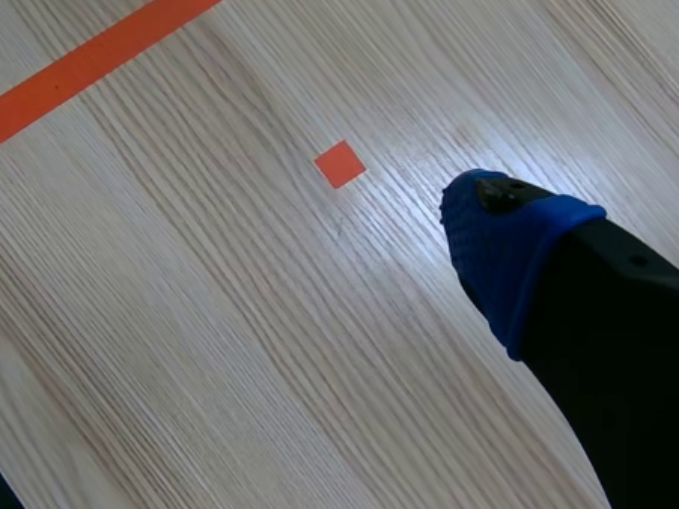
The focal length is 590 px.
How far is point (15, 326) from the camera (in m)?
0.27
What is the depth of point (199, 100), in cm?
30.3
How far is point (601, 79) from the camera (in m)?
0.34
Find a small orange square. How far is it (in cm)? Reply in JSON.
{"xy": [337, 163], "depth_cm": 30.6}
